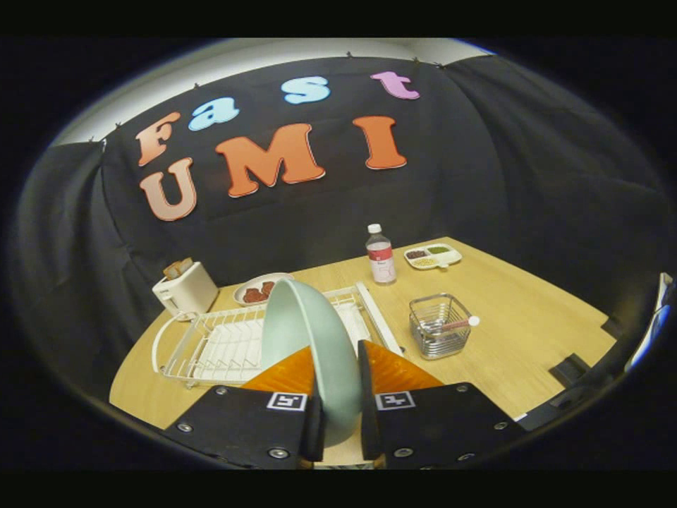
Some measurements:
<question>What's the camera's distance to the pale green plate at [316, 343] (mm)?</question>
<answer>Close to 103 millimeters.</answer>
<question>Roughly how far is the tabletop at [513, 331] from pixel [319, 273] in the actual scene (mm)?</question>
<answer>Roughly 582 millimeters.</answer>
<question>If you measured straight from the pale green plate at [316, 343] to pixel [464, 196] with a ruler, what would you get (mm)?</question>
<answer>Roughly 867 millimeters in a straight line.</answer>
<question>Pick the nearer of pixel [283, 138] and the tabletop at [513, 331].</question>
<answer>The tabletop at [513, 331], by the look of it.</answer>
